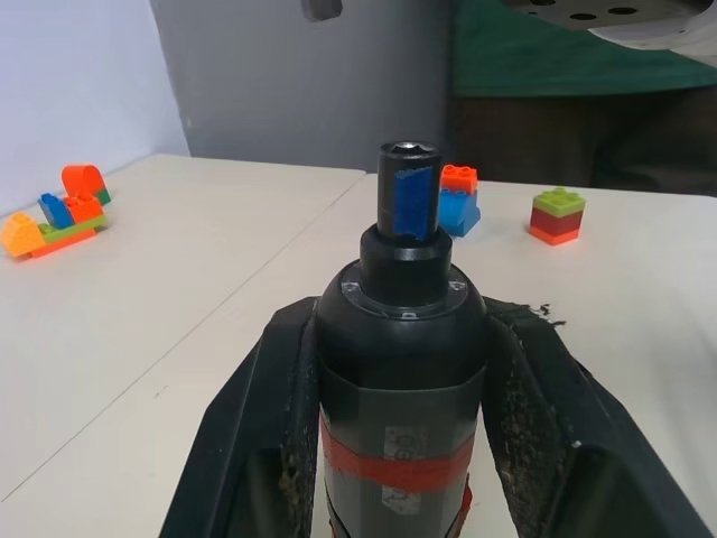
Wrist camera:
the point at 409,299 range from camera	7.5 cm.
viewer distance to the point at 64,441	23.9 cm.
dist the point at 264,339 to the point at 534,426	4.5 cm.
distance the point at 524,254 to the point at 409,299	32.9 cm.
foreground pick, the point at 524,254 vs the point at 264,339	The point at 264,339.
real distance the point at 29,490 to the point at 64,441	2.8 cm.
